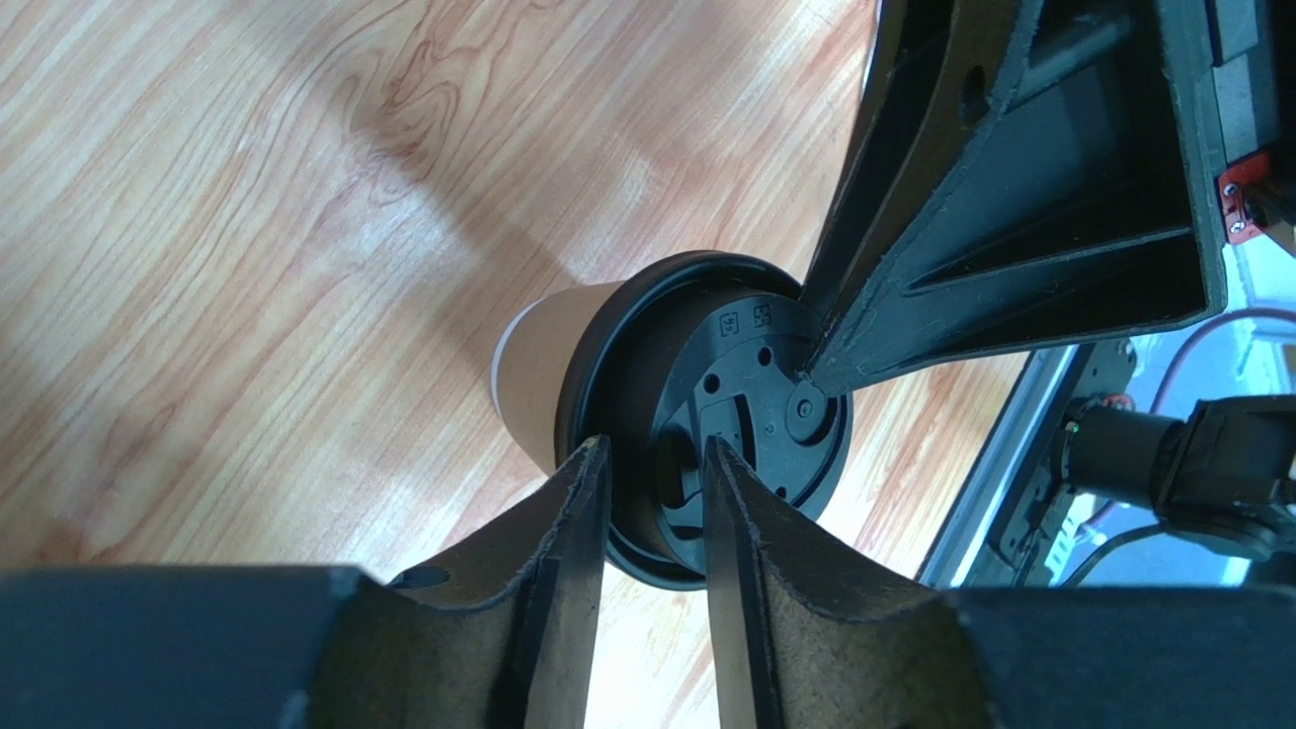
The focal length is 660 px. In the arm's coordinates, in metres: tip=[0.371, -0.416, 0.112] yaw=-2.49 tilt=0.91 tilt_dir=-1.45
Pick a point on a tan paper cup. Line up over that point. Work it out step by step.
Tan paper cup: at (542, 335)
Spot straight below the gripper: (654, 454)
Offset right in the image ~ -0.006 m
Offset up in the image ~ 0.023 m
Image right, in the arm's axes = (cos(yaw), sin(yaw)) = (cos(-2.49), sin(-2.49)) = (-0.795, -0.606)
Image up, in the arm's axes = (-sin(yaw), cos(yaw)) = (0.606, -0.795)
Move = offset right * image right + offset up * image up = -0.006 * (-0.795, -0.606) + 0.023 * (0.606, -0.795) = (0.019, -0.015) m
Goal = tip + move = (0.371, -0.416) + (0.019, -0.015) = (0.390, -0.431) m
Length of the move = sqrt(0.019**2 + (-0.015)**2) = 0.024 m
Lined up to begin with (within 0.02 m)? 0.024 >= 0.02, so no
